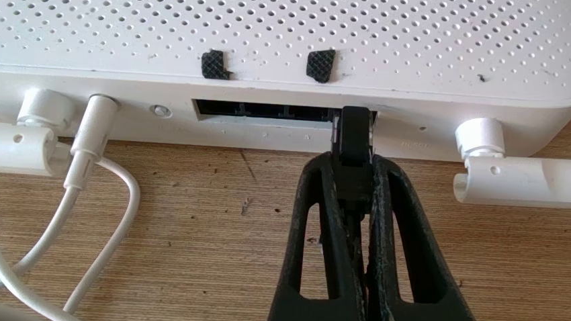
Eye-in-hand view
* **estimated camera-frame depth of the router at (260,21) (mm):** 134
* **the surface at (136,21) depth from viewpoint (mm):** 136
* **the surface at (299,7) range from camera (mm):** 137
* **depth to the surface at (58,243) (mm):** 143
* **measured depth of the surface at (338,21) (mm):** 133
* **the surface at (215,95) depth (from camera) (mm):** 131
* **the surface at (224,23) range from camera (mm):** 134
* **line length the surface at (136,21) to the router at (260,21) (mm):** 37
